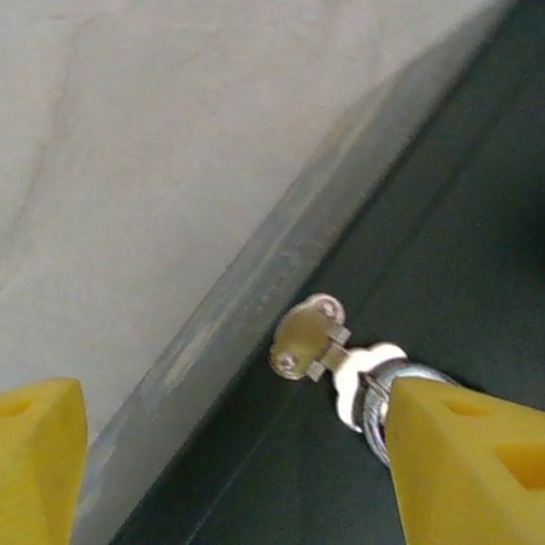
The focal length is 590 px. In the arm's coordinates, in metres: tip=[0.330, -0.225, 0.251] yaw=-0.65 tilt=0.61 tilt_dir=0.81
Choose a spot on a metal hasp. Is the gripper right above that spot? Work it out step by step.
Metal hasp: at (312, 334)
Where the gripper would land: (219, 358)
Error right in the image ~ 0.022 m
Error up in the image ~ 0.007 m
Image right, in the arm's axes = (cos(yaw), sin(yaw)) = (cos(-0.65), sin(-0.65)) = (0.796, -0.605)
Image up, in the arm's axes = (-sin(yaw), cos(yaw)) = (0.605, 0.796)
Move = error right * image right + error up * image up = 0.022 * (0.796, -0.605) + 0.007 * (0.605, 0.796) = (0.022, -0.008) m
Goal = tip + move = (0.330, -0.225) + (0.022, -0.008) = (0.352, -0.233) m
Length of the move = sqrt(0.022**2 + (-0.008)**2) = 0.023 m
Lined up (within 0.02 m)? 0.023 >= 0.02, so no
